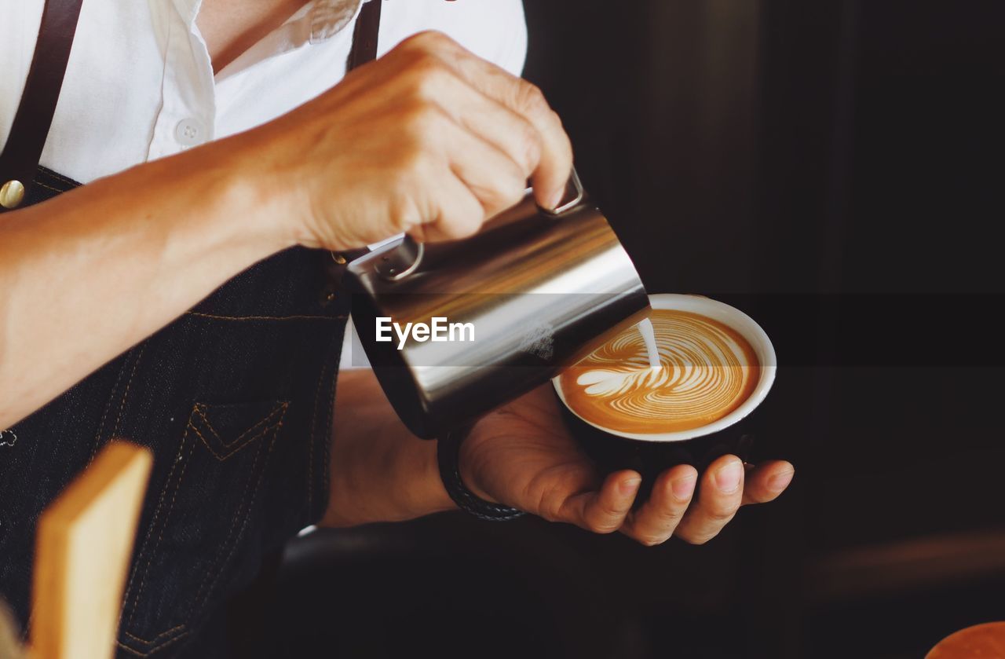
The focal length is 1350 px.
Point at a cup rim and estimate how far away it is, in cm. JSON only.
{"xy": [729, 321], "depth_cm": 59.2}
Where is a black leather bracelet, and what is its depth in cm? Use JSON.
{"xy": [458, 485], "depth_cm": 60.7}
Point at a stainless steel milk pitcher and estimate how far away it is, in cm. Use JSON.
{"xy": [491, 308], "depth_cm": 49.3}
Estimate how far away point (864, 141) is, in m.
0.77
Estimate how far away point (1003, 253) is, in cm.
74.8
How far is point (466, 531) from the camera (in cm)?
64.8
